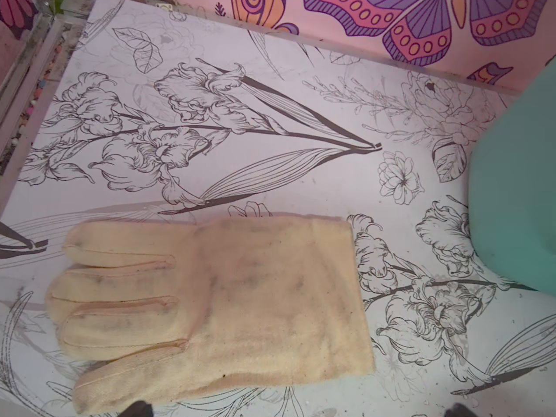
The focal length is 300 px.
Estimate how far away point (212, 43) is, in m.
0.343
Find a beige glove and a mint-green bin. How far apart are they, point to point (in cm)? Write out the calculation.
Beige glove: pixel (219, 306), depth ≈ 23.6 cm
Mint-green bin: pixel (543, 134), depth ≈ 24.6 cm
Gap in the image plane ≈ 29.9 cm
Depth gap = 24.6 - 23.6 = 1.0 cm
Total distance = √(gap in the image plane² + depth gap²) = √(29.9² + 1.0²) = 29.9 cm
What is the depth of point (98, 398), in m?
0.201
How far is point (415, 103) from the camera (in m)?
0.380
